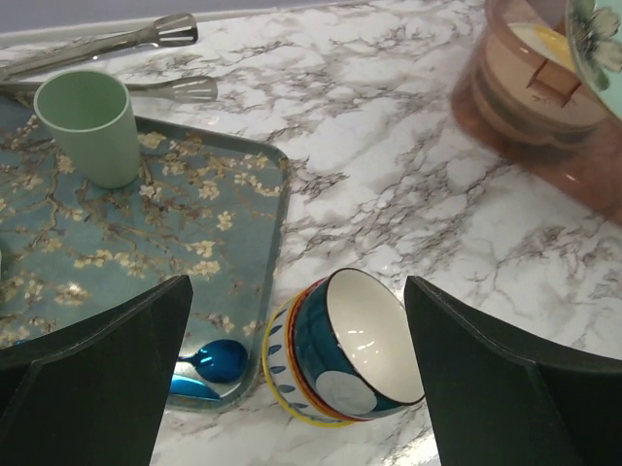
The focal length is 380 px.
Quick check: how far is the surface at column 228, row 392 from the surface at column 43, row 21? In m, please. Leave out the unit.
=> 0.548
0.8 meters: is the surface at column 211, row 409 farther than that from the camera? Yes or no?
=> No.
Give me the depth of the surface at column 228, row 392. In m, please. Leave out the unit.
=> 0.353
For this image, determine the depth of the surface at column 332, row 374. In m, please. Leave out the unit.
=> 0.248
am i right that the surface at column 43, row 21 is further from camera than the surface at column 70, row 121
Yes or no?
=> Yes.
